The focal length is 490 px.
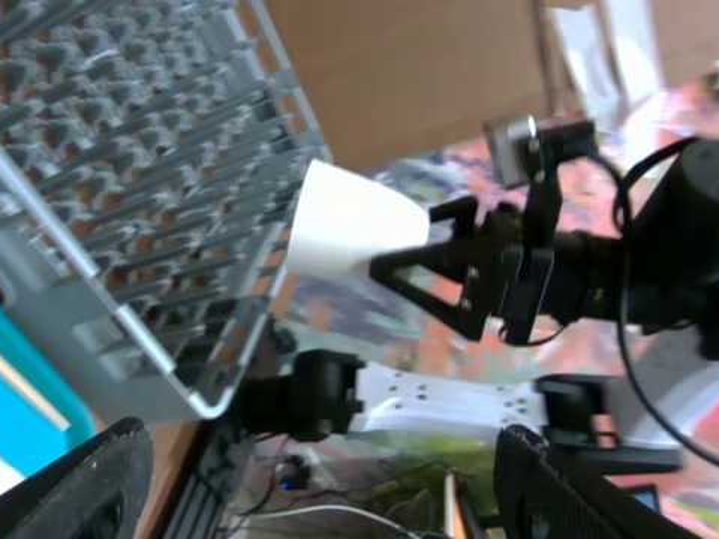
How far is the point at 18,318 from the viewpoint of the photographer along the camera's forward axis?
0.34 metres

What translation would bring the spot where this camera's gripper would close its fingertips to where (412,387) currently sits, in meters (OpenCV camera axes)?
(0.061, 0.086, 0.405)

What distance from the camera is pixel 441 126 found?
2.793 ft

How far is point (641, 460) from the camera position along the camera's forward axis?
46.7 cm

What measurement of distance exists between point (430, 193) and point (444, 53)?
25.2 cm

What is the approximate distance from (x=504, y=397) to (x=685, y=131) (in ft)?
1.95

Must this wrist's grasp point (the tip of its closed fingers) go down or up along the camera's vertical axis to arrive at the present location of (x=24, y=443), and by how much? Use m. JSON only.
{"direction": "down", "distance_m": 0.095}

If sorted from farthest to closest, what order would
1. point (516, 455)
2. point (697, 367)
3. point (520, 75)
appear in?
point (520, 75) > point (697, 367) > point (516, 455)

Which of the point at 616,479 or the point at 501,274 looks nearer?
the point at 501,274

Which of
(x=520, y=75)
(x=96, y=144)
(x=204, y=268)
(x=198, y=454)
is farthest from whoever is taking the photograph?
(x=520, y=75)

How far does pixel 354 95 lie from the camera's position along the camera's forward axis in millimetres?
846

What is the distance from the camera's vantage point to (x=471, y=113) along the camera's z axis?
82.9 cm

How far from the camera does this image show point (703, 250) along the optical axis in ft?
0.87

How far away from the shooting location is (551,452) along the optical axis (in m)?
0.08

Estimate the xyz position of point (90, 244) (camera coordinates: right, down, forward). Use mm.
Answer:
(-241, -22, 419)

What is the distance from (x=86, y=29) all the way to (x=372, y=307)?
87.8cm

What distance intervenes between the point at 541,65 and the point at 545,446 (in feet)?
2.65

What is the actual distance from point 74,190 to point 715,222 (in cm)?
46.7

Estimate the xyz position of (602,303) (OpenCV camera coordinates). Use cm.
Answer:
(14.8, 2.1, 30.7)

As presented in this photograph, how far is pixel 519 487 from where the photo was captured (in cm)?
8.7

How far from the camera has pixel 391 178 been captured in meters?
0.93

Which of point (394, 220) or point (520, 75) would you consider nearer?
point (394, 220)

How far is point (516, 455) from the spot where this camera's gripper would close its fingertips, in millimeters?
36

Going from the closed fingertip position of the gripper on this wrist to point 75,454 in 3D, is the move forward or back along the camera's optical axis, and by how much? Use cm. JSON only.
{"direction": "back", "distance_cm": 2.3}

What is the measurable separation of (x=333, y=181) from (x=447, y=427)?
29.7 cm

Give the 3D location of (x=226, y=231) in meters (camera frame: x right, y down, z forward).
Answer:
(-0.173, -0.050, 0.624)

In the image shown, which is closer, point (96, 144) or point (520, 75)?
point (96, 144)
